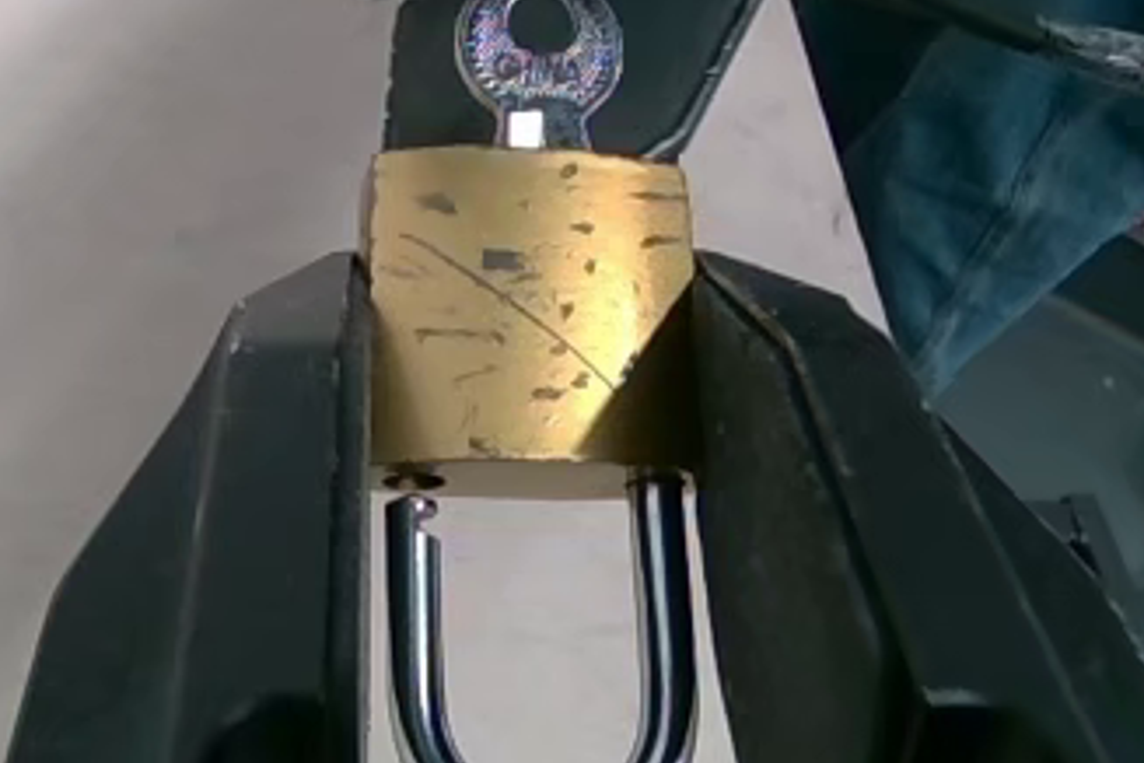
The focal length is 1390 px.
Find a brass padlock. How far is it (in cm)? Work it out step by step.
Pixel: (526, 271)
Edges: (528, 152), (528, 460)
Size in pixels = 460 - 152 = 308 px
True size ≈ 2.1 cm
Depth = focal length · true size / size in pixels = 1390 · 2.1 / 308 = 9.5 cm
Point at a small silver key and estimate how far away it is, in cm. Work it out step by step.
Pixel: (544, 96)
Edges: (456, 59), (620, 59)
Size in pixels = 620 - 456 = 164 px
True size ≈ 1.2 cm
Depth = focal length · true size / size in pixels = 1390 · 1.2 / 164 = 10.2 cm
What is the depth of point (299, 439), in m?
0.072
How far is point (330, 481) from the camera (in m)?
0.070
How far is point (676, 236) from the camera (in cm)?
9.6
